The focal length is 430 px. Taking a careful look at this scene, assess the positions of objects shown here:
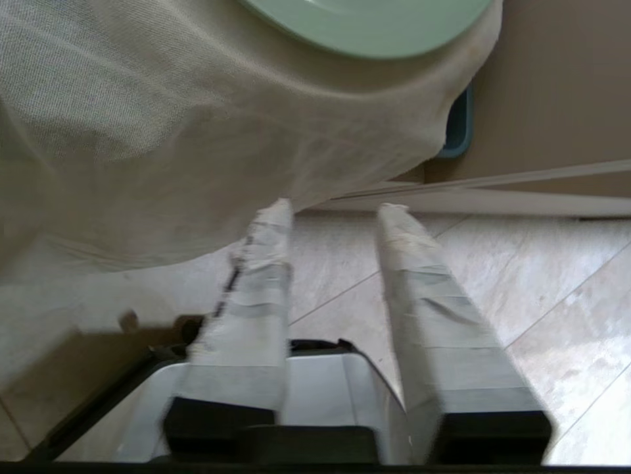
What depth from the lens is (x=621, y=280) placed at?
1236 mm

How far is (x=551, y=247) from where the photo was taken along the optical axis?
41.96 inches

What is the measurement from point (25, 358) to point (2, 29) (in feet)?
1.747

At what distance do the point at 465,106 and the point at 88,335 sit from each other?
1.840ft

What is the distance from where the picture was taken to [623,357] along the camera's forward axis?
125.1 cm

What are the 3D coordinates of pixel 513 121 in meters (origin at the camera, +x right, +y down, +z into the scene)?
(0.119, -0.069, 0.262)

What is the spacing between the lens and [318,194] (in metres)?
0.298

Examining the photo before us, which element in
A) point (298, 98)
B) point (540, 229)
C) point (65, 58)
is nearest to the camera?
point (65, 58)

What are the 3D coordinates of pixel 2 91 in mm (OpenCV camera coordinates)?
(-123, -57, 164)

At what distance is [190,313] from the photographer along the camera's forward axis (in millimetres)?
661

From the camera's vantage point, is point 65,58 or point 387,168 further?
point 387,168

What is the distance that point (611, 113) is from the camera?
0.215 metres

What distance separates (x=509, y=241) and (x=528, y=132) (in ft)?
2.614

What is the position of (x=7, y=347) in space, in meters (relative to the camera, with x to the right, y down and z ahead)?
(-0.401, 0.144, 0.538)

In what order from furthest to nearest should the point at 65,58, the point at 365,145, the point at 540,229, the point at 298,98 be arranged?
the point at 540,229 > the point at 365,145 > the point at 298,98 > the point at 65,58

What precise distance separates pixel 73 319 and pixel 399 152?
0.525 metres

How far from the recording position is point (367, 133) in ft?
0.764

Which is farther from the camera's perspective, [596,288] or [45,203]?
[596,288]

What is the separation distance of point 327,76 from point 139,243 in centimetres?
19.6

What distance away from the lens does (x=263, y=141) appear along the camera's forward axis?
21.4cm

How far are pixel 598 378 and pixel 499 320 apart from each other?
45.0 centimetres

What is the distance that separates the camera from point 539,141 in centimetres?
24.8

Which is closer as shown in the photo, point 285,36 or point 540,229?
point 285,36
